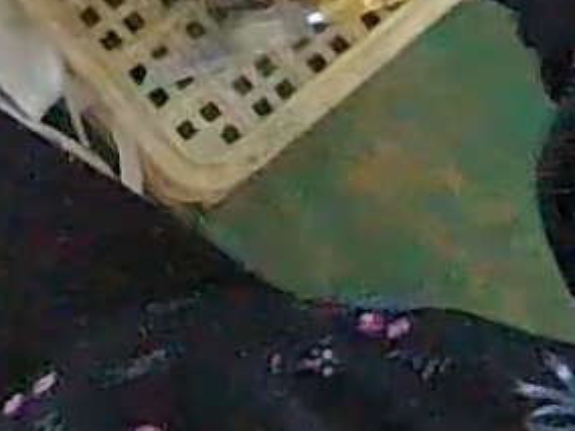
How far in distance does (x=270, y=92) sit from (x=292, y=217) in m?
0.207

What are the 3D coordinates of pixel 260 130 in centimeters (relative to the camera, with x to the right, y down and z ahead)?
(-1.8, -5.5, 72.4)

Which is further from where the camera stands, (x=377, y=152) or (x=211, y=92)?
(x=377, y=152)

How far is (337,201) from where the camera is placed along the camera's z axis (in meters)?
0.908

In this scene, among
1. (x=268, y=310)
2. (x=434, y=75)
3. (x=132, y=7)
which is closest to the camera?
(x=268, y=310)

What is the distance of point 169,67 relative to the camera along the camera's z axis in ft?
2.361

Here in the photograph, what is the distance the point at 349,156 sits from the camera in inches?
35.42

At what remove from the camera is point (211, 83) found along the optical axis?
0.722 m

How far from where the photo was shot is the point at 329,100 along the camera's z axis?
0.734 meters

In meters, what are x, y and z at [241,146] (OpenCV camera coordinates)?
(-0.029, -0.044, 0.720)

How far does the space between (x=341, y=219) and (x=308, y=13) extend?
0.232 meters

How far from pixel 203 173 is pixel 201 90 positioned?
5.4 cm

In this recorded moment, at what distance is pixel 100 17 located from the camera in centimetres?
71.5

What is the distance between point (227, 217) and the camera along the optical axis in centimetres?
92.1

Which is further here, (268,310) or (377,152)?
(377,152)

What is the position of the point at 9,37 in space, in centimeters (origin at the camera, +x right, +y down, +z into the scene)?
(-17.4, -11.2, 70.7)

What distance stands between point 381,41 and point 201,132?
0.434 feet

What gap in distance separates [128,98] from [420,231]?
0.287m

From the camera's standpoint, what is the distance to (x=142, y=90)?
2.356 ft

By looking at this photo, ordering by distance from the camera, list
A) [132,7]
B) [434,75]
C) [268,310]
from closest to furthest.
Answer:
[268,310] → [132,7] → [434,75]

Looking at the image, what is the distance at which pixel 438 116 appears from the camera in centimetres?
86.7

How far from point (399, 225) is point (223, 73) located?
0.793 feet

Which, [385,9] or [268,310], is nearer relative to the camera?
[268,310]
